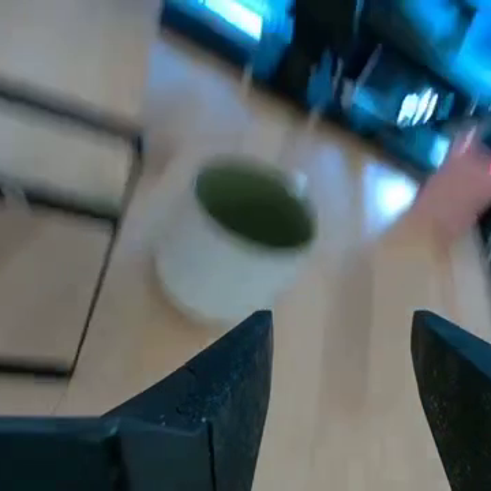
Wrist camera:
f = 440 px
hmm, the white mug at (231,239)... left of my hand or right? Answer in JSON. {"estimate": "left"}
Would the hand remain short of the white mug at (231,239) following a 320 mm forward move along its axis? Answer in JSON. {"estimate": false}
